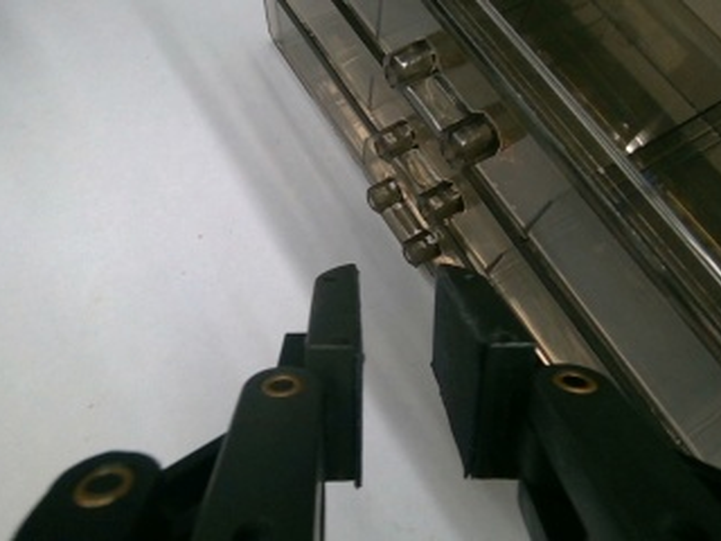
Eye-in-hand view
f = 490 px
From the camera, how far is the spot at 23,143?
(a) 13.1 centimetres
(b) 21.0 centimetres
(b) 21.0 centimetres

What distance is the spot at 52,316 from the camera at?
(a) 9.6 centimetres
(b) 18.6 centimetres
(b) 18.6 centimetres

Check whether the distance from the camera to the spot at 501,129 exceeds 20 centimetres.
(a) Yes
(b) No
(b) No

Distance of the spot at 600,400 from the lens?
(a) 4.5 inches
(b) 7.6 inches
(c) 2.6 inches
(c) 2.6 inches

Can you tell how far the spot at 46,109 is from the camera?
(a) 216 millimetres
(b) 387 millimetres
(a) 216 millimetres

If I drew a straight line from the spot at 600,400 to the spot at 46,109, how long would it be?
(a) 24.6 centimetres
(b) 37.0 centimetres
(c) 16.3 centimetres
(a) 24.6 centimetres

